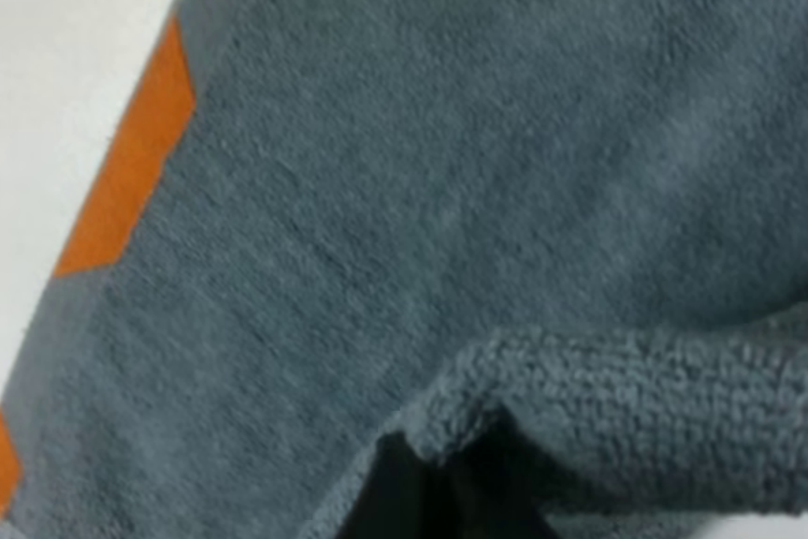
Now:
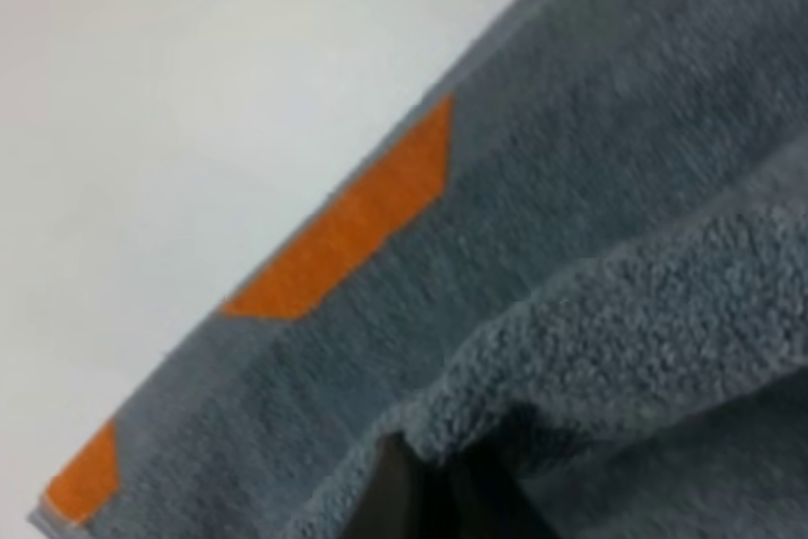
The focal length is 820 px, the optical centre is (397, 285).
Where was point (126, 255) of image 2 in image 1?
out of view
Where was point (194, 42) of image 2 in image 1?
out of view
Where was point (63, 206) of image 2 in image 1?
out of view
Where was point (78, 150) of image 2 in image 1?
out of view
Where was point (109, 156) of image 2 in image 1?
out of view
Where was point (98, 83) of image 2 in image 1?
out of view
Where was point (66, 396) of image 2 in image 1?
out of view
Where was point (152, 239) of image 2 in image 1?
out of view
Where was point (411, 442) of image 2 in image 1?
on the gripper
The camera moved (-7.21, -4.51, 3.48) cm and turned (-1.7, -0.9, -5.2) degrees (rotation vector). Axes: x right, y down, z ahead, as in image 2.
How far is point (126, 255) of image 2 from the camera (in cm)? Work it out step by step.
In image 1: out of view, so can't triangulate
Depth by eye ≈ 25.3 cm
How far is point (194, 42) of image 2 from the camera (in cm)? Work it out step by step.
In image 1: out of view, so can't triangulate
Depth by eye ≈ 22.8 cm
